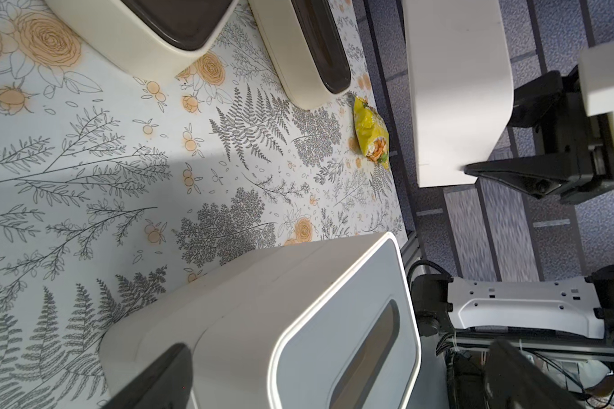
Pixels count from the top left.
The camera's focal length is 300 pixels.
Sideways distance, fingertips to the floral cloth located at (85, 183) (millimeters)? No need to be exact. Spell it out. Left by one hundred ninety-six millimetres
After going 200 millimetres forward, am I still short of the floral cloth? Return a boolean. False
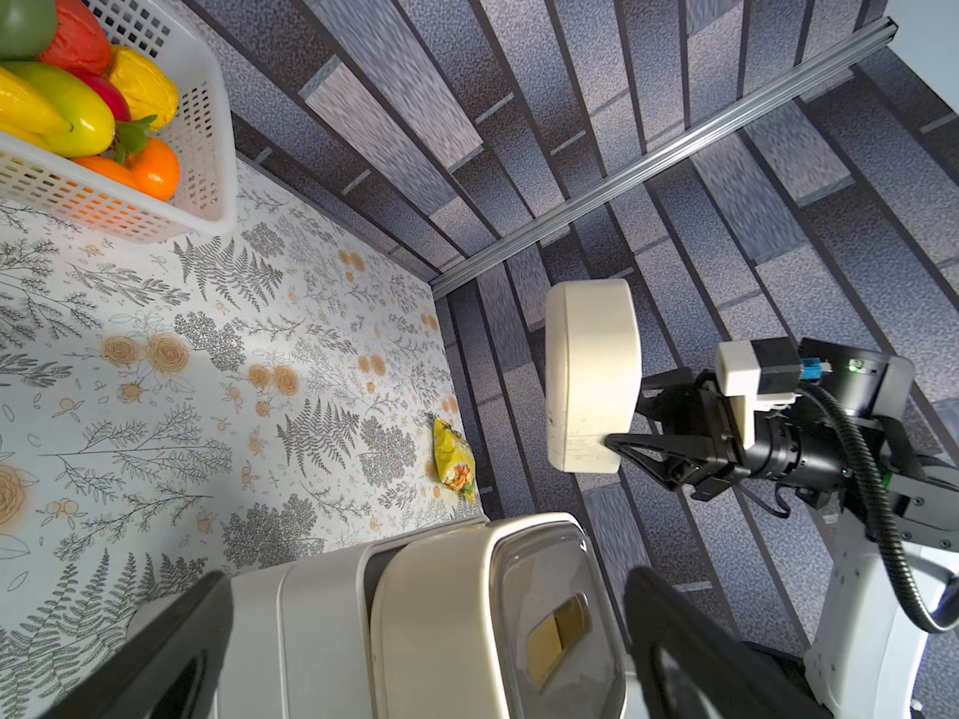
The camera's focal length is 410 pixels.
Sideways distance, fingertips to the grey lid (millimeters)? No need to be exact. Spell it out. Right by seventy-one millimetres
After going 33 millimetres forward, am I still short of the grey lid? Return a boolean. True
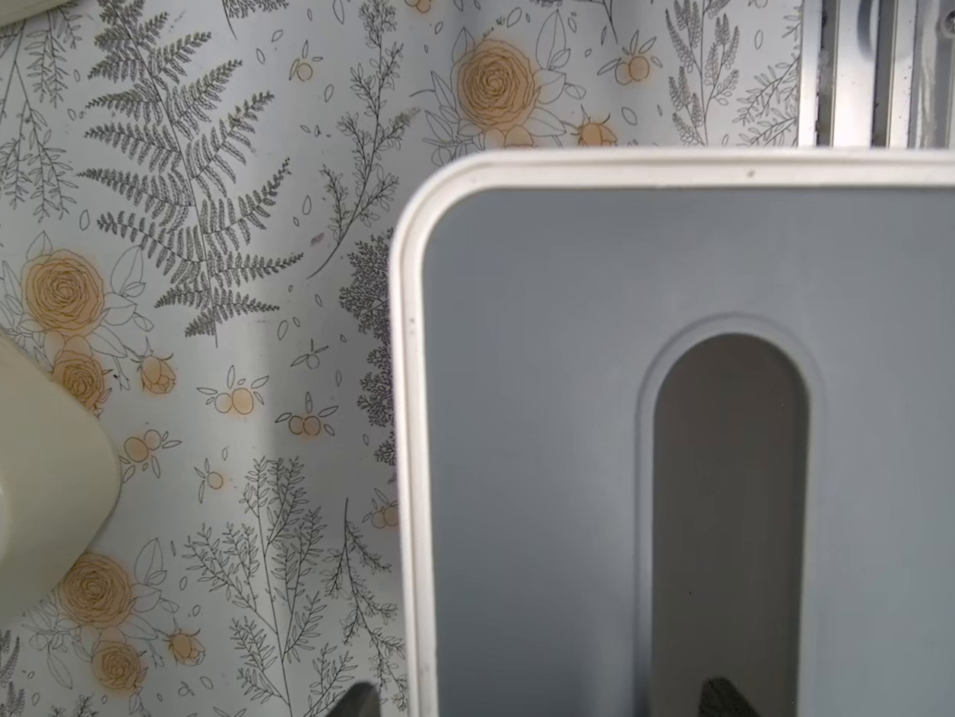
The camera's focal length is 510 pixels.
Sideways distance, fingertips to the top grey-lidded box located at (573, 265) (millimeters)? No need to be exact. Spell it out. Right by seven millimetres
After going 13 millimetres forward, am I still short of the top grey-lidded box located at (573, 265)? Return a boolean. True
